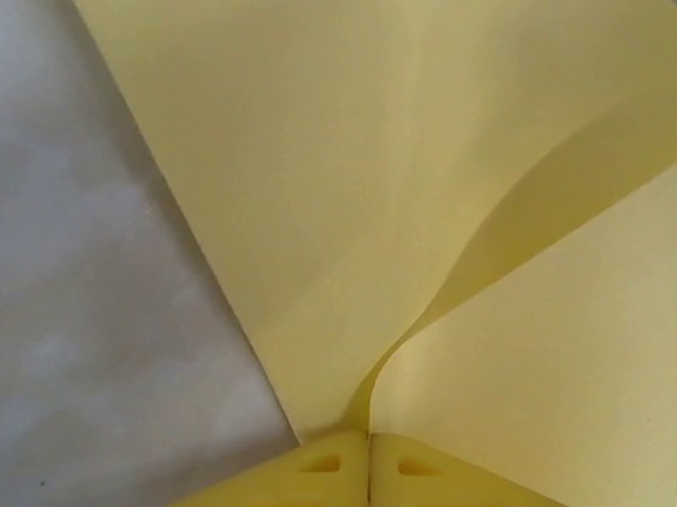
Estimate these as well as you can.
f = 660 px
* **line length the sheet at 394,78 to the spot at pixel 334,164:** 1.7 cm
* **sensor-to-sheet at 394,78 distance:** 9.9 cm
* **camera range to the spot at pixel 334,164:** 9.5 cm
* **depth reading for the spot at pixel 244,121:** 8.9 cm
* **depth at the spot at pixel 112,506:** 8.3 cm
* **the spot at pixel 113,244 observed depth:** 8.3 cm
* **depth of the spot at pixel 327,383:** 9.5 cm
